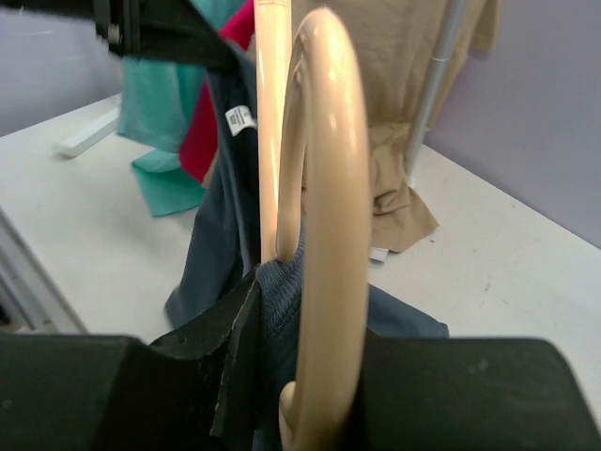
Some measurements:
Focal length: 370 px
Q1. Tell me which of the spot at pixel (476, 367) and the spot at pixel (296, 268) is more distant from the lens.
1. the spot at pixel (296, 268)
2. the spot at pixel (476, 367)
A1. 1. the spot at pixel (296, 268)

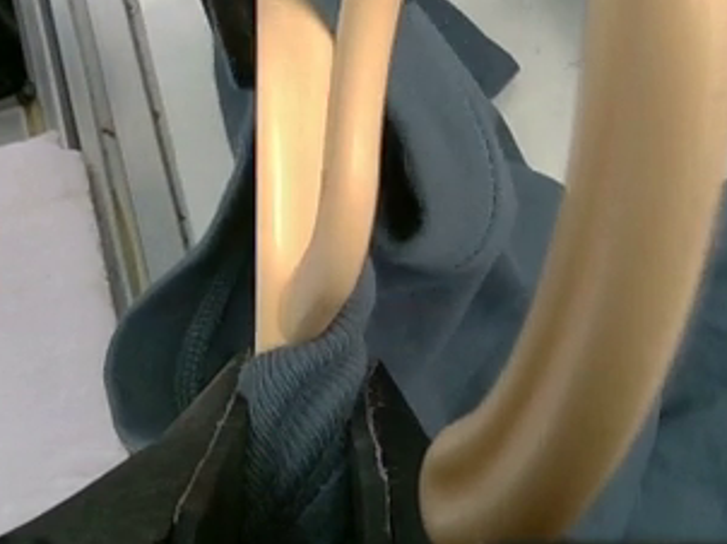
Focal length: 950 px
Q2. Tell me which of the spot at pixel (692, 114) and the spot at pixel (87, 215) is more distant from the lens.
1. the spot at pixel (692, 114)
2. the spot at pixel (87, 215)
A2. 2. the spot at pixel (87, 215)

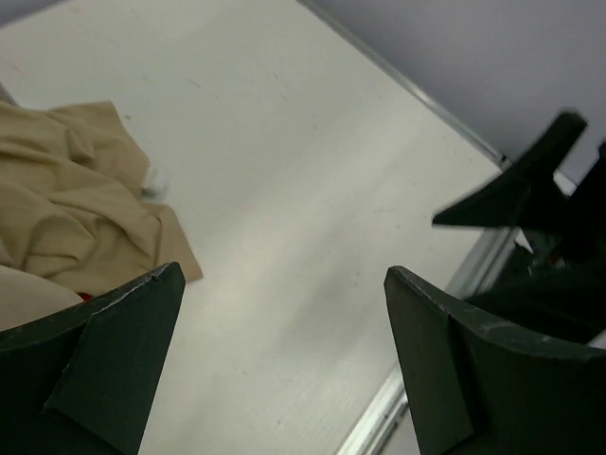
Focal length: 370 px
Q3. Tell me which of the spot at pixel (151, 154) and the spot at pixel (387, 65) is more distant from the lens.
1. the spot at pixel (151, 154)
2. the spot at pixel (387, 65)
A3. 2. the spot at pixel (387, 65)

